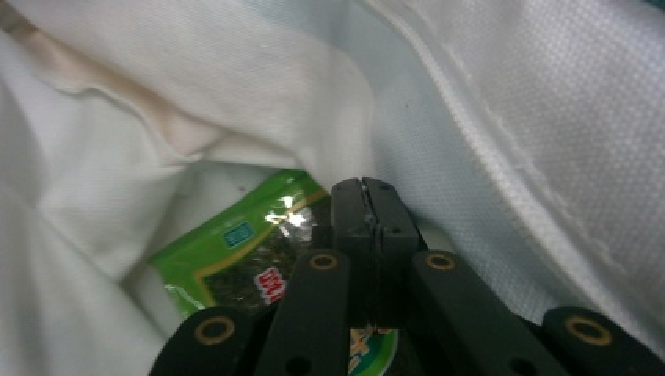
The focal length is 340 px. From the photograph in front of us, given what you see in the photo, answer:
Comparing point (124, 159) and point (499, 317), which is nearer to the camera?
point (499, 317)

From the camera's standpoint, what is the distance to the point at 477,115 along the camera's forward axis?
0.085 meters

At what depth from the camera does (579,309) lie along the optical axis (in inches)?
2.40

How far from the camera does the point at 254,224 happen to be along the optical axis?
15.4cm

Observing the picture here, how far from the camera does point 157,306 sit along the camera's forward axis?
0.506 feet

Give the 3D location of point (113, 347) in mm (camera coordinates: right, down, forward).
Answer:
(-80, 59, 124)

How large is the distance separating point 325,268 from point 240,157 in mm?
100

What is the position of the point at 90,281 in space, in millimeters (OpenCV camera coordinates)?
(-90, 35, 126)

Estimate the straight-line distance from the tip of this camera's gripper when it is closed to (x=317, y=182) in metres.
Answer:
0.040

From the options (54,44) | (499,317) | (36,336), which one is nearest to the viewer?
(499,317)

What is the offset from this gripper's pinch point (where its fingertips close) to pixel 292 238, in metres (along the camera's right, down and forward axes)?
(-0.027, 0.017, 0.042)

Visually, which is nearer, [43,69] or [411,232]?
[411,232]

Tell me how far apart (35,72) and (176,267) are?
0.321 ft

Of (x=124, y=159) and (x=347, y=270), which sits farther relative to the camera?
(x=124, y=159)

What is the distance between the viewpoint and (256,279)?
14.9cm

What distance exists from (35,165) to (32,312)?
0.054 m

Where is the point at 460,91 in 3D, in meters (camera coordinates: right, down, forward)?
(0.033, -0.024, 0.087)

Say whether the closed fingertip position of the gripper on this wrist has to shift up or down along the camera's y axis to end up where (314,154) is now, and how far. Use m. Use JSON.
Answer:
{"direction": "up", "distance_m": 0.020}

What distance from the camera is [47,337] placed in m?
0.115

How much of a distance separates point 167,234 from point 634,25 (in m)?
0.186

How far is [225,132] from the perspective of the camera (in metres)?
0.142

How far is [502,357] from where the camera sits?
48 mm

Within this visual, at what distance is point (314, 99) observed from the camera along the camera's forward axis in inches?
4.93

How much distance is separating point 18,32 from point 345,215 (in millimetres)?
142

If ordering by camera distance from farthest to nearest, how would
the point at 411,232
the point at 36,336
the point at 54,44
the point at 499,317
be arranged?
1. the point at 54,44
2. the point at 36,336
3. the point at 411,232
4. the point at 499,317

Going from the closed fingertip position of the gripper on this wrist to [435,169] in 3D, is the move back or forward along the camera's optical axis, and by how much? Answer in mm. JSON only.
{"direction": "back", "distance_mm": 30}

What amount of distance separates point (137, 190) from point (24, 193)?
36 millimetres
